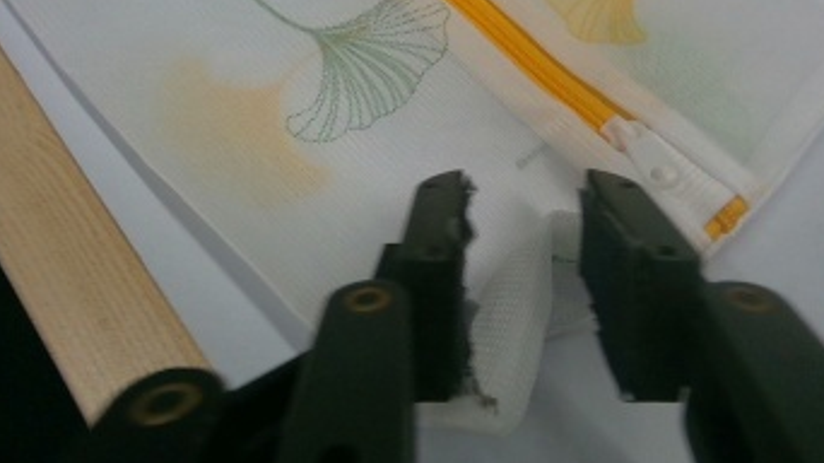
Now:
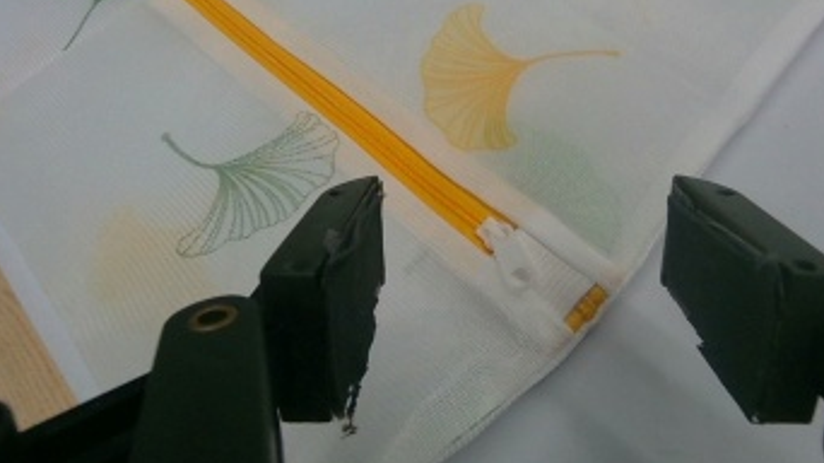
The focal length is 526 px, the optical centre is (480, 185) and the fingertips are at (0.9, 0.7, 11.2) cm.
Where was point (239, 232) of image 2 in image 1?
[358, 121]
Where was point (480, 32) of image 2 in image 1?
out of view
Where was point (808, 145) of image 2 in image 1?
out of view
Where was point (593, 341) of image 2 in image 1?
[732, 252]
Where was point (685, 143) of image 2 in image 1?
out of view
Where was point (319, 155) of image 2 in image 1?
[428, 25]
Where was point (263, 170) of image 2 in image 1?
[370, 44]
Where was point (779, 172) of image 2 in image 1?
out of view
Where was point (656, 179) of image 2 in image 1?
[795, 99]
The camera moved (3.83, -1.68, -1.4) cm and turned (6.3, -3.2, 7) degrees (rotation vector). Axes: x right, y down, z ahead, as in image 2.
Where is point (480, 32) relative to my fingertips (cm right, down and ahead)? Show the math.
Same point in image 1: out of view, so can't triangulate
Depth ≈ 18.2 cm
Right of the camera = (x - centre x) · depth / focal length = (480 - 480) · 18.2 / 526 = 0.0 cm
Down from the camera = (y - centre y) · depth / focal length = (32 - 185) · 18.2 / 526 = -5.3 cm
Offset = (right, down, depth) - fingertips = (0.0, -5.3, 18.2) - (0.9, 0.7, 11.2) = (-0.9, -6.0, 7.0) cm
Between the fingers? no
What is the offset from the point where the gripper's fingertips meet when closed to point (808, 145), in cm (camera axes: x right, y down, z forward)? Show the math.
Same point in image 1: out of view, so can't triangulate
Depth ≈ 15.0 cm
Right of the camera = (x - centre x) · depth / focal length = (808 - 480) · 15.0 / 526 = 9.4 cm
Down from the camera = (y - centre y) · depth / focal length = (145 - 185) · 15.0 / 526 = -1.1 cm
Offset = (right, down, depth) - fingertips = (9.4, -1.1, 15.0) - (0.9, 0.7, 11.2) = (8.5, -1.8, 3.8) cm
Between the fingers? no
